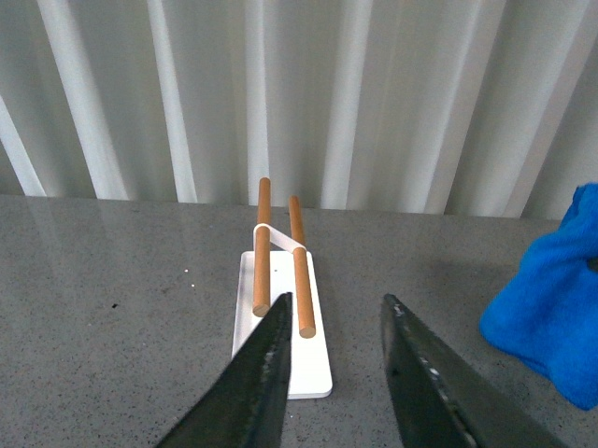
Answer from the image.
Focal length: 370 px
towel (x, y): x=551, y=309
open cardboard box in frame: false
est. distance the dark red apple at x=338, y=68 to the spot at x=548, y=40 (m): dark red apple not found
